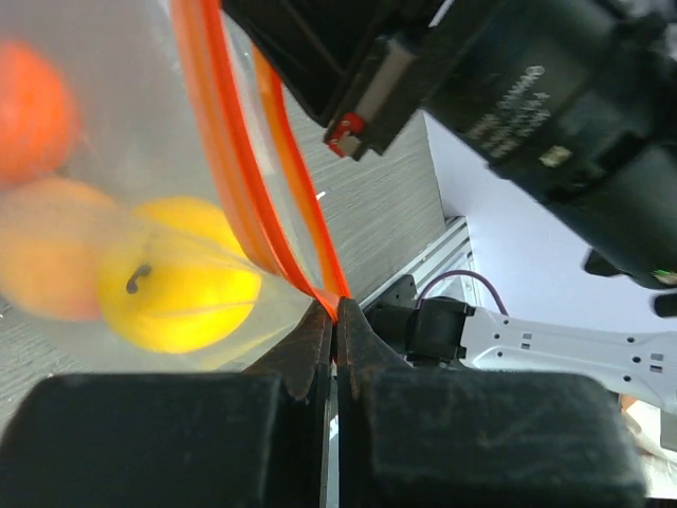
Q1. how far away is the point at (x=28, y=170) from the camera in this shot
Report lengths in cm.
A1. 28.1 centimetres

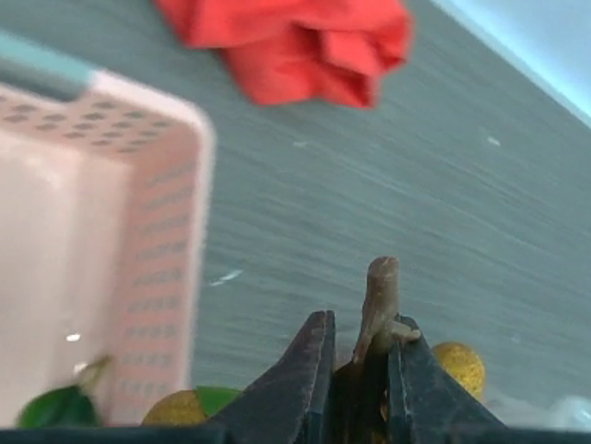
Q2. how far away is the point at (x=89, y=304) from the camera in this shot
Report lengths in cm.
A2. 36.3 centimetres

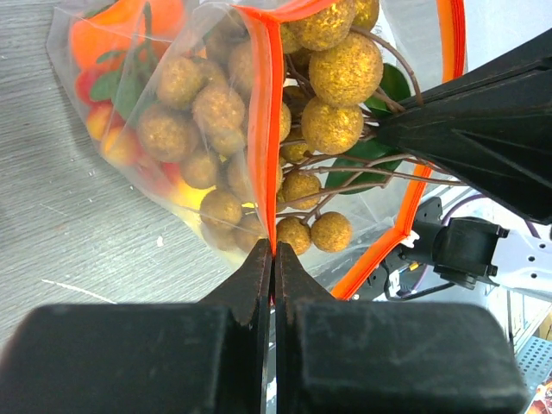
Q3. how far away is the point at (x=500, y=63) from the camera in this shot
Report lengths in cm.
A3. 12.1 centimetres

